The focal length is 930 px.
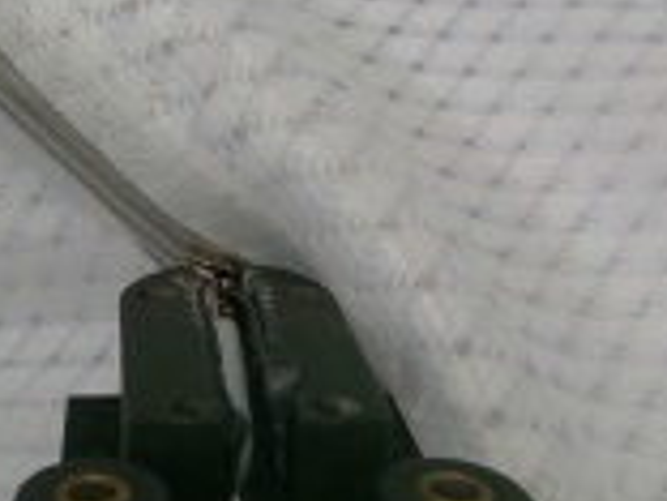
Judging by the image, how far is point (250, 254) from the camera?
4.06 inches

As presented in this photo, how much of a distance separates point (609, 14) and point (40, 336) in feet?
0.31

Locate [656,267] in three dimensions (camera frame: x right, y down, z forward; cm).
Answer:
(4.1, 0.3, 12.9)

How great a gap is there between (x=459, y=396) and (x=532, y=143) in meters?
0.05

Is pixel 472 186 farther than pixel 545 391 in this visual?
Yes

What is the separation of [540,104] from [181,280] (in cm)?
6.7

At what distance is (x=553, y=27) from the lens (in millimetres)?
148

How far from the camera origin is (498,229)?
0.13 meters

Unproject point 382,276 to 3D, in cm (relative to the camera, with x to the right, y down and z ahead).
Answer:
(0.5, 0.3, 9.6)

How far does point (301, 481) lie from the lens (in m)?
0.07

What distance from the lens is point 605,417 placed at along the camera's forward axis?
117mm

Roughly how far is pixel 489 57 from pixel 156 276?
0.228 feet

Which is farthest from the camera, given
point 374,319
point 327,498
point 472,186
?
point 472,186

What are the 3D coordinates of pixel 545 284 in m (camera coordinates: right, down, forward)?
(0.027, 0.005, 0.128)

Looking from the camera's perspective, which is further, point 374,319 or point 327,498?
point 374,319

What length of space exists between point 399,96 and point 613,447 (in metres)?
0.05

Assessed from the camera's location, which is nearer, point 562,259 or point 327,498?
point 327,498

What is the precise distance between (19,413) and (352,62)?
0.06 metres

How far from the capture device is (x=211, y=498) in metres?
0.07

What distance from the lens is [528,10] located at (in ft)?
0.49

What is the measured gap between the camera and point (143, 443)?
0.07 m

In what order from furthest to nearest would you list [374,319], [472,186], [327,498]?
[472,186] → [374,319] → [327,498]

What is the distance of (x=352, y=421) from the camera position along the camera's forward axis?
0.246 ft
